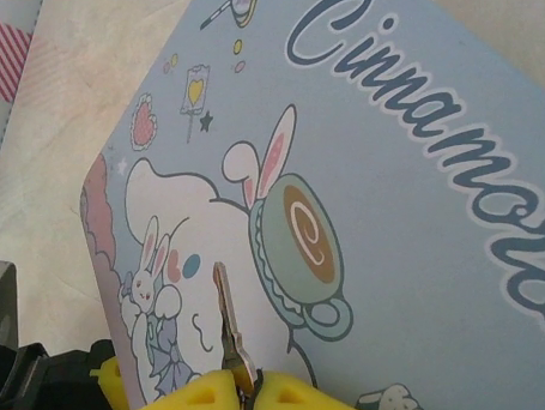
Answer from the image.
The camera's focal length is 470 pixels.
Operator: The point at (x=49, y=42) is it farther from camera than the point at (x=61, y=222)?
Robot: Yep.
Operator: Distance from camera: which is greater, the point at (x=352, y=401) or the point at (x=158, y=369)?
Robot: The point at (x=158, y=369).
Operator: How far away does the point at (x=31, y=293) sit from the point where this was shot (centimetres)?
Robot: About 38.7 cm.
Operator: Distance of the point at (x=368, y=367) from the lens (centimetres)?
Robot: About 8.6 cm.
